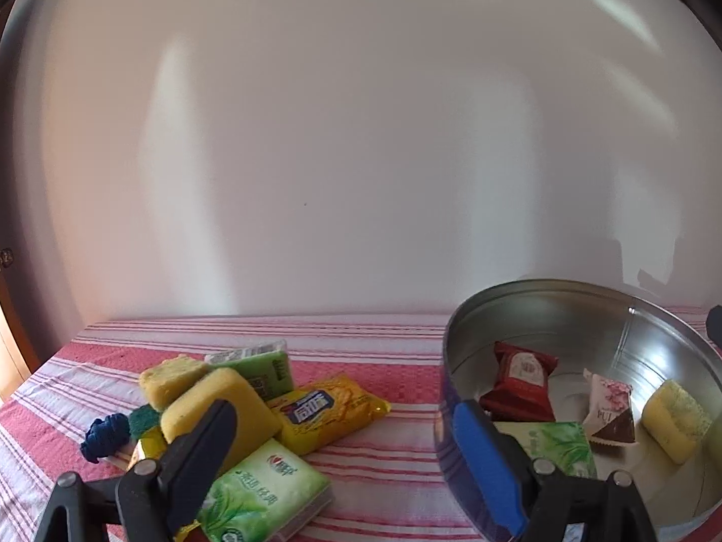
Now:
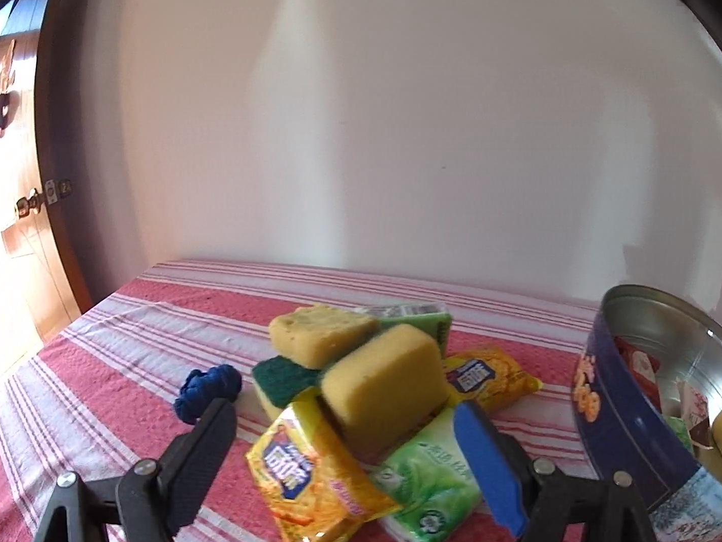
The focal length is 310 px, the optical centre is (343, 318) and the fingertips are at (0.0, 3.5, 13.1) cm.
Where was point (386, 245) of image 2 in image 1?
[268, 287]
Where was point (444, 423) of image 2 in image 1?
[263, 453]
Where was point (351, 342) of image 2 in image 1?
[181, 387]
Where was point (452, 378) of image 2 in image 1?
[289, 411]
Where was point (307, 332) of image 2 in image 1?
[152, 382]
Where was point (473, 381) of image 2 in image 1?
[309, 412]
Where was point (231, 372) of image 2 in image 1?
[121, 419]
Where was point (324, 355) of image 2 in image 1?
[162, 400]
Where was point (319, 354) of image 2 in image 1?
[158, 399]
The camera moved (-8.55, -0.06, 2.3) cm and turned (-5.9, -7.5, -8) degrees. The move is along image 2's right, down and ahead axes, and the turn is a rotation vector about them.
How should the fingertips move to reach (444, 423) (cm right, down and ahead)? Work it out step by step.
Match in image 1: (263, 453)
Lens distortion: too large to triangulate
Estimated depth ≈ 14.8 cm
Right of the camera ≈ 5.2 cm
Down from the camera ≈ 5.4 cm
From the fingertips = (right, down, depth) - fingertips = (5.2, 5.4, 14.8) - (0.0, 3.5, 13.1) = (5.2, 1.9, 1.7) cm
Would the fingertips close on that exact spot? no
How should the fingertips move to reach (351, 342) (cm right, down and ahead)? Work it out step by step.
Match in image 1: (181, 387)
Lens distortion: too large to triangulate
Estimated depth ≈ 16.4 cm
Right of the camera = (x - centre x) · depth / focal length = (351 - 343) · 16.4 / 310 = 0.4 cm
Down from the camera = (y - centre y) · depth / focal length = (342 - 318) · 16.4 / 310 = 1.3 cm
From the fingertips = (right, down, depth) - fingertips = (0.4, 1.3, 16.4) - (0.0, 3.5, 13.1) = (0.4, -2.2, 3.3) cm
Would the fingertips close on that exact spot? no
